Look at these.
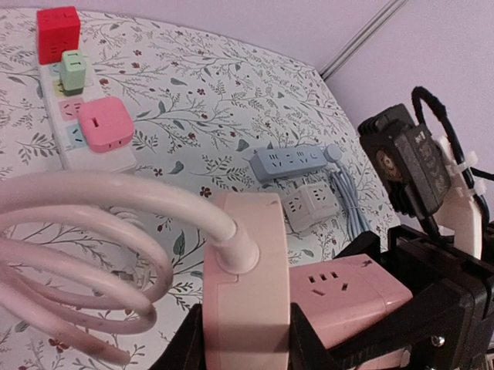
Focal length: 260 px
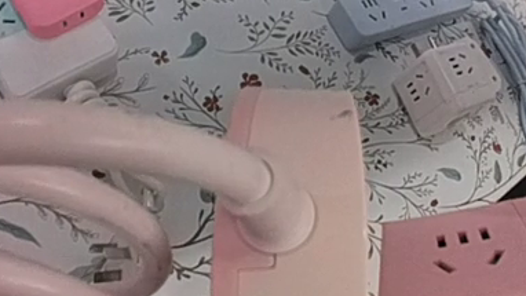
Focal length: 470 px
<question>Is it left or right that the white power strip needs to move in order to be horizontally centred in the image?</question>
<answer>right</answer>
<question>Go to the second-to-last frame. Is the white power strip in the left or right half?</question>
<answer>left</answer>
